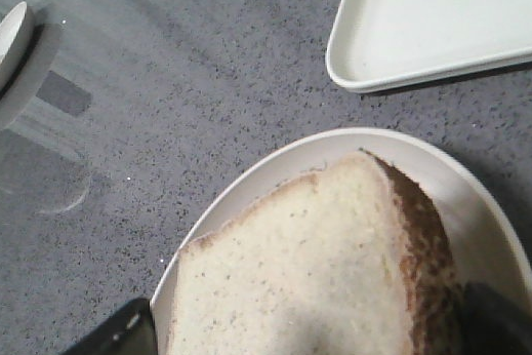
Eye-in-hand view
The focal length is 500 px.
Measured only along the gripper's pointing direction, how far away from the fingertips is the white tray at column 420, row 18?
roughly 7 inches

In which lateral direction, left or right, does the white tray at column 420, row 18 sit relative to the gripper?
right

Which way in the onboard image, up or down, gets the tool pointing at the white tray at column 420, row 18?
up

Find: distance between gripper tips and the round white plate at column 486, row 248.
roughly 3 inches

